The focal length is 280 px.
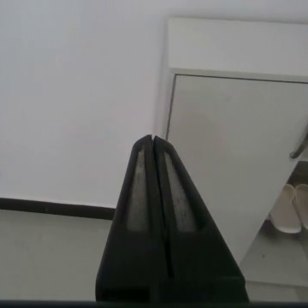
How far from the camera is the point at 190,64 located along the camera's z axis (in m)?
0.375

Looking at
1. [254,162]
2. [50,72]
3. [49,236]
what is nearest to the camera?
[254,162]

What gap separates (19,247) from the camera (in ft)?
2.853

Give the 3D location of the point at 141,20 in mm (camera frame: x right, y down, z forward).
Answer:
(-26, -270, 570)

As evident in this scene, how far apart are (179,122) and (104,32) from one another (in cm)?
30.2

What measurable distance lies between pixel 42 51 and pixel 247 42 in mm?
427

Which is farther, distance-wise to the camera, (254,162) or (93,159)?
(93,159)

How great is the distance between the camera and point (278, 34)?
19.79 inches

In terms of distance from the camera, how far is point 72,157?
0.802 meters

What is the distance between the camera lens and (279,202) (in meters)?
0.692

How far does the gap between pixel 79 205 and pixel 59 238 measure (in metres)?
0.126

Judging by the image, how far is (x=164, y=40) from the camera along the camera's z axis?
54.8cm

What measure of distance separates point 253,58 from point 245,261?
0.586 meters

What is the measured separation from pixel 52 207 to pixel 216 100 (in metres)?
0.735

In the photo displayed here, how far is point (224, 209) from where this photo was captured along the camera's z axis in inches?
21.96

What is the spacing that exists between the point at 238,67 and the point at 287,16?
0.940 feet

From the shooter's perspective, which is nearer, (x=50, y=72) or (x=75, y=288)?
(x=50, y=72)

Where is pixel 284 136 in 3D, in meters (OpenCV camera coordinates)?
(0.196, -0.026, 0.440)

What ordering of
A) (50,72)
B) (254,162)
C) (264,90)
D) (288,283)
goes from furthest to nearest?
(288,283) → (50,72) → (254,162) → (264,90)

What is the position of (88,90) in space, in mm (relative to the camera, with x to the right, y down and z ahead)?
(-158, -153, 666)

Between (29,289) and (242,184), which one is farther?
(29,289)

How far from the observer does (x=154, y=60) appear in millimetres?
617

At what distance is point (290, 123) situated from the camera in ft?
1.395
